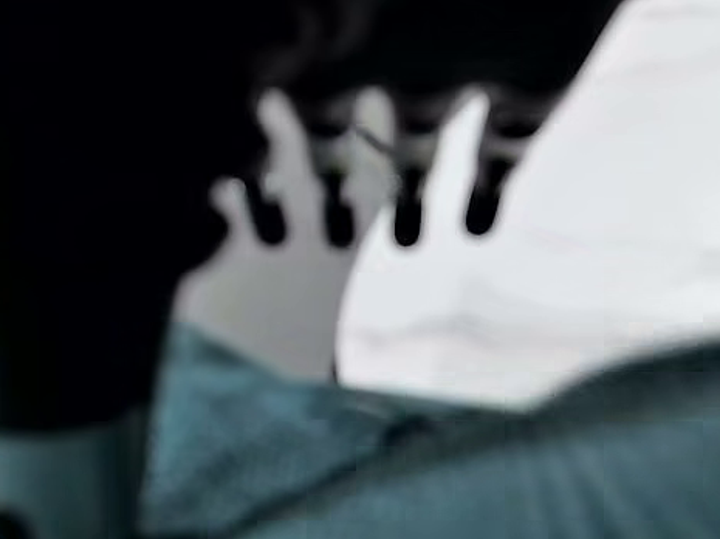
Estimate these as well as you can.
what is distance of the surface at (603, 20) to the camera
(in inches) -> 2.7 in
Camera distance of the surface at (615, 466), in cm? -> 6.7 cm
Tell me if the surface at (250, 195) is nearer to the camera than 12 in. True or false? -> True
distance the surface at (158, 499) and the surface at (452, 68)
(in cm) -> 11.5 cm
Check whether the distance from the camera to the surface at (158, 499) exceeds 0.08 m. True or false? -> True
